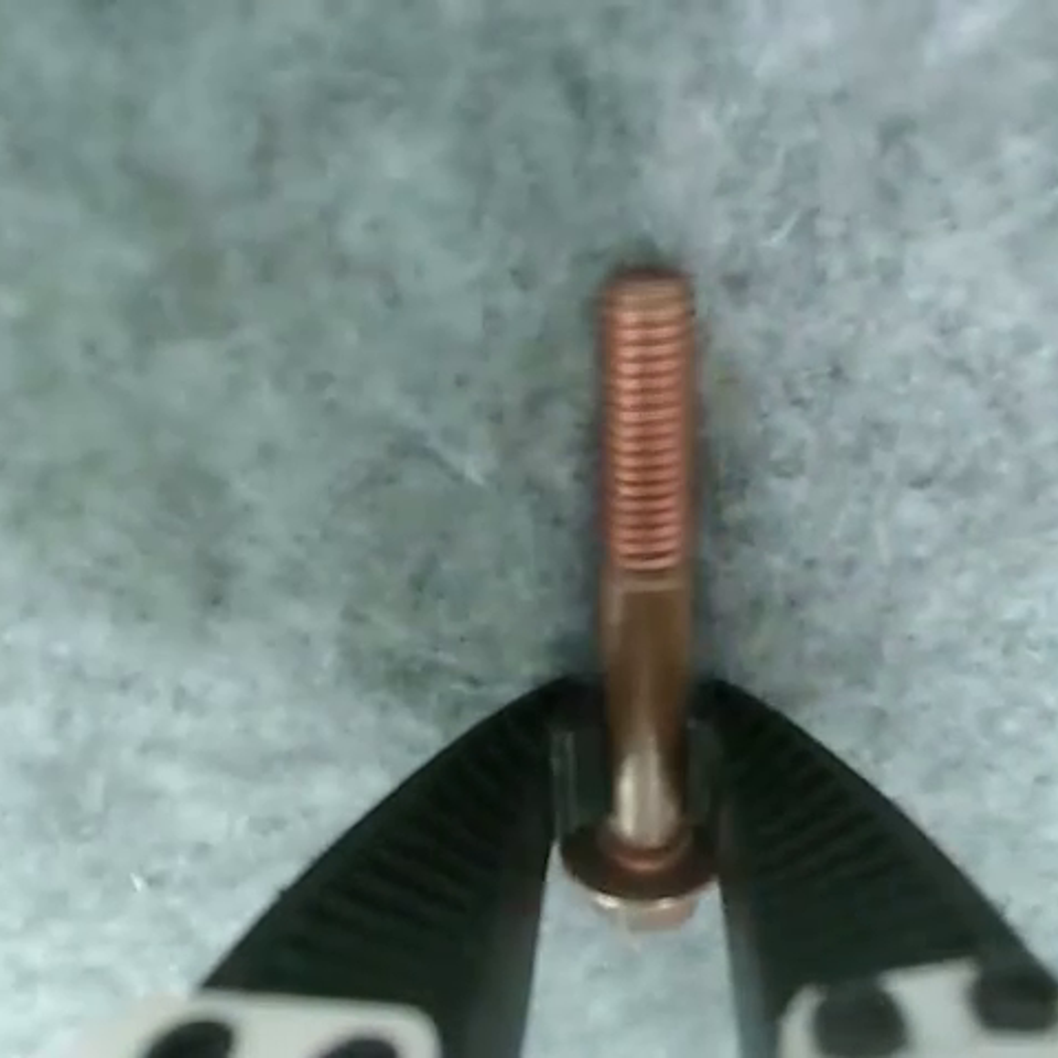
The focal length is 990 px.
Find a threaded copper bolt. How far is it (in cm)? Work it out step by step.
Pixel: (644, 865)
Endpoints: (621, 274), (638, 920)
Apparent span = sqrt((638 - 621)**2 + (920 - 274)**2) = 646 px
Physical span ~ 6.9 cm
Distance = focal length * physical span / apparent span = 990 * 6.9 / 646 = 10.6 cm
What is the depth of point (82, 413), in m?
0.095
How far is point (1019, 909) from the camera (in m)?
0.147
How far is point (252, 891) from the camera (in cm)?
13.0
